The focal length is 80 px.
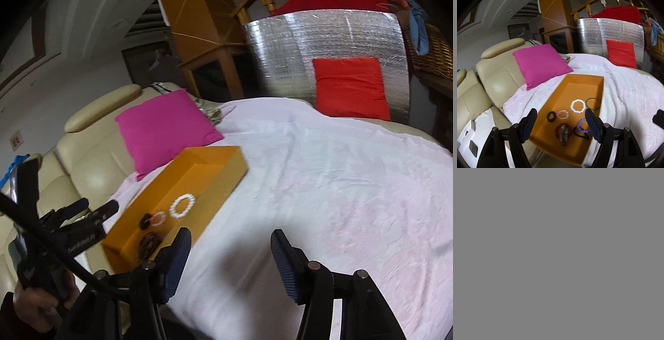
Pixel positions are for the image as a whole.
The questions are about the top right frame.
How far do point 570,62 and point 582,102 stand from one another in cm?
51.9

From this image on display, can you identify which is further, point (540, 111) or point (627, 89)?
point (627, 89)

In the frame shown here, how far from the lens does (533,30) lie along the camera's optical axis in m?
3.75

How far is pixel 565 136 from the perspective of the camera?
0.22m

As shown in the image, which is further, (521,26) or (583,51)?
(521,26)

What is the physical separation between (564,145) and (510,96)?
0.47 m

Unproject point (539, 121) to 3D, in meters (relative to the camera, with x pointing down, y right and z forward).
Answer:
(0.122, -0.077, 0.271)

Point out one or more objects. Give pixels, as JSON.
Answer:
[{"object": "pink blanket", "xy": [631, 93]}]

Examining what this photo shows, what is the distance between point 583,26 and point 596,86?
98.0 centimetres

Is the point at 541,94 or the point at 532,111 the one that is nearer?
the point at 532,111

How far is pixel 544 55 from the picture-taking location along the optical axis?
1.878 ft

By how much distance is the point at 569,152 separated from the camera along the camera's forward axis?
181 millimetres

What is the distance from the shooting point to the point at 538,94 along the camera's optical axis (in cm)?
44.6

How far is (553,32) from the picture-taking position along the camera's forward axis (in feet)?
2.90

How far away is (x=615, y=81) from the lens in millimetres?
402

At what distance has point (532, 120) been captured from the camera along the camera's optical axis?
9.4 cm

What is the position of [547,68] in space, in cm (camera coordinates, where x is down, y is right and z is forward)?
(-14.7, -9.3, 54.3)

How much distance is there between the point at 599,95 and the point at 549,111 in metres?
0.23
